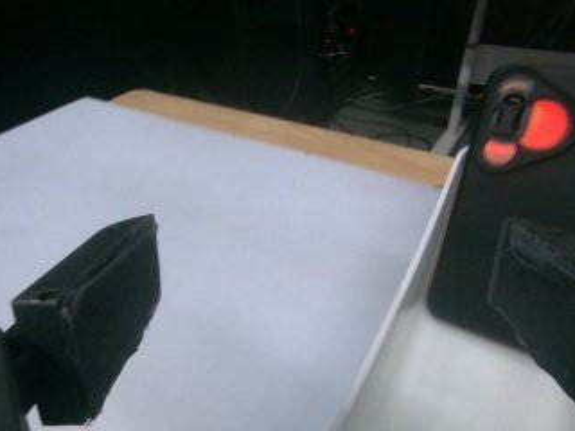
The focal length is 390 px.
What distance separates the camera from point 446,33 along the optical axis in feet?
5.273

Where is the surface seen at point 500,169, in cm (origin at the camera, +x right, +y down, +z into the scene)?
(12.6, -2.7, 23.1)

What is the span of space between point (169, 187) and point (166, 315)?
0.162 meters

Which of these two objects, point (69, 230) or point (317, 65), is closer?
point (69, 230)

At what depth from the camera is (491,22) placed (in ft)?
4.775

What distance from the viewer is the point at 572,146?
0.706ft

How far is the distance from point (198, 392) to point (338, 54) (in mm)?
1785

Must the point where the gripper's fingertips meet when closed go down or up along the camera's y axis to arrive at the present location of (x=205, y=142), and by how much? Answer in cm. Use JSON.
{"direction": "up", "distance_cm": 9.4}

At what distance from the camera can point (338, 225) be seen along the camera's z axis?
34.3 centimetres

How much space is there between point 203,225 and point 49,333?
0.964 feet

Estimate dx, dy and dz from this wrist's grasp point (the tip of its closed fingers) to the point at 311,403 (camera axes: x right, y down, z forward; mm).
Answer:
(6, 102, 112)

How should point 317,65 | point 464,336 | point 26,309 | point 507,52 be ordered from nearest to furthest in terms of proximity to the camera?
point 26,309
point 464,336
point 507,52
point 317,65

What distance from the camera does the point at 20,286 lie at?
11.94 inches

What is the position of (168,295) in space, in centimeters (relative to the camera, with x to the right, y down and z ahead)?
(-8.9, 6.0, 29.1)

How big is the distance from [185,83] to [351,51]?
823mm

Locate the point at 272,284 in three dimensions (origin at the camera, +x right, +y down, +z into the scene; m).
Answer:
(-0.012, 0.052, 0.294)

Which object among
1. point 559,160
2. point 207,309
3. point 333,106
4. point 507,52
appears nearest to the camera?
point 559,160

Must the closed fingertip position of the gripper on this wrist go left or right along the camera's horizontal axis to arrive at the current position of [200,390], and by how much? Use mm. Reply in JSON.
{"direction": "left", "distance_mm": 60}

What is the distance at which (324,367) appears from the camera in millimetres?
240

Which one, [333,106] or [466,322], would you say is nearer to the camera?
[466,322]

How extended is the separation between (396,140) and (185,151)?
139.4cm

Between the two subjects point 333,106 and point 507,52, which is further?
point 333,106

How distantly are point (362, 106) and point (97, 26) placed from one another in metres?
1.221

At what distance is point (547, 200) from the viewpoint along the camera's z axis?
0.223m

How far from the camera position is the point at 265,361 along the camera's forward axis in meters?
0.245

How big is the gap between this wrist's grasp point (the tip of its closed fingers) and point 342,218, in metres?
0.242

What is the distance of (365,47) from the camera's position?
1.960 metres
